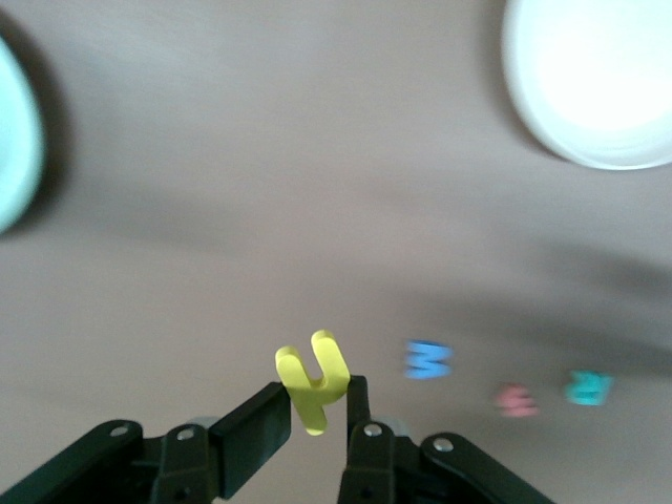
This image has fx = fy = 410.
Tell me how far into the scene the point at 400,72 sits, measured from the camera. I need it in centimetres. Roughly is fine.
31 centimetres.

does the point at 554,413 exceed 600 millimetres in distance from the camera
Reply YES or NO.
NO.

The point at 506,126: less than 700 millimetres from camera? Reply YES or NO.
YES.

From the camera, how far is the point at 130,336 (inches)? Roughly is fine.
15 inches.

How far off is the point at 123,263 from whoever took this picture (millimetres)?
352 millimetres.

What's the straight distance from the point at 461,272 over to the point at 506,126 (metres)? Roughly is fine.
0.13 metres.

